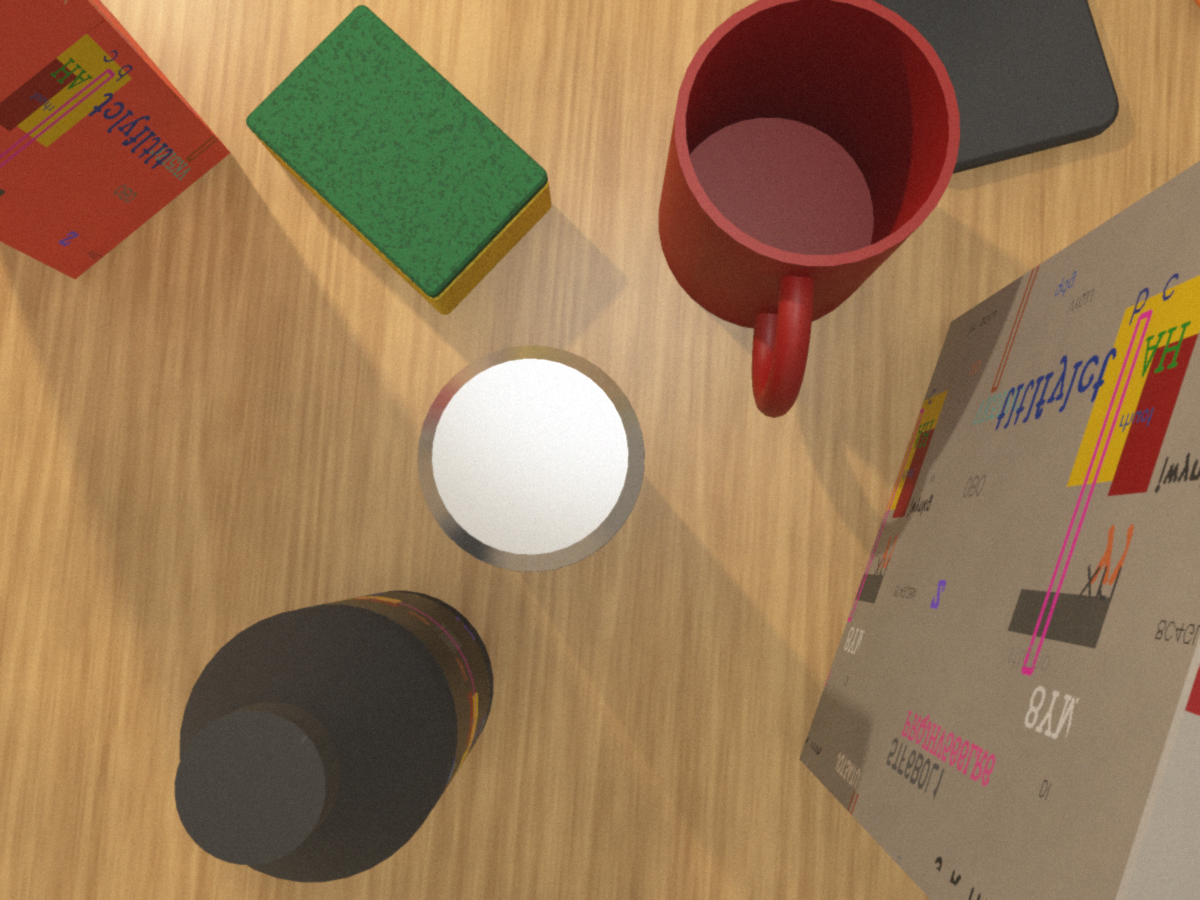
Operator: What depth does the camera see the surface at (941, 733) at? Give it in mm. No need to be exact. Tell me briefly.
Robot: Close to 259 millimeters.
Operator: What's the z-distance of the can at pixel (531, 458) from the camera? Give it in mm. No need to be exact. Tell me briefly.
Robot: Somewhere near 259 millimeters.
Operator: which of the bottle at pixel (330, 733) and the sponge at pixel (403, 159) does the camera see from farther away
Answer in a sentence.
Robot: The sponge lies farther out.
